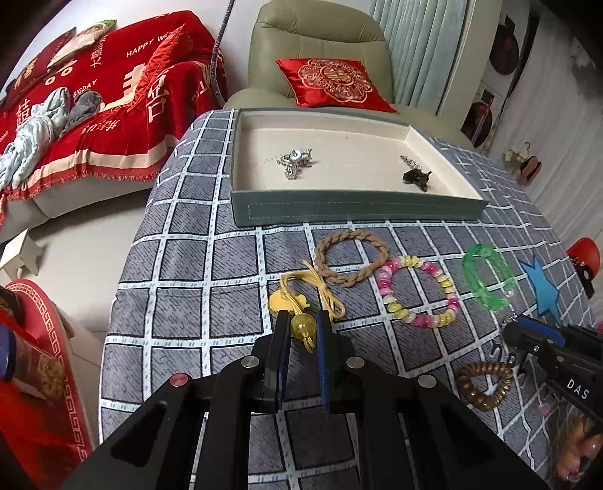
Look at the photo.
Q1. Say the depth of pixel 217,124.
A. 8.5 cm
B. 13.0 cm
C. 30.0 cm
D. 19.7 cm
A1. C

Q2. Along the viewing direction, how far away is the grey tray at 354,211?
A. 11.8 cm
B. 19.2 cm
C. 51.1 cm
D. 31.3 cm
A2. B

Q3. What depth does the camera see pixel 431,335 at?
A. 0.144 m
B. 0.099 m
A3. A

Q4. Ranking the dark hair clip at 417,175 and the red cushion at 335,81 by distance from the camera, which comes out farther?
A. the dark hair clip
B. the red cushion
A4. B

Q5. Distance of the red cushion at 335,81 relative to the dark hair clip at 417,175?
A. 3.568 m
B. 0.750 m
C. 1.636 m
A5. B

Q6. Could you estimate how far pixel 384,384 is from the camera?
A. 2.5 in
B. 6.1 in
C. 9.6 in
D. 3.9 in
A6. A

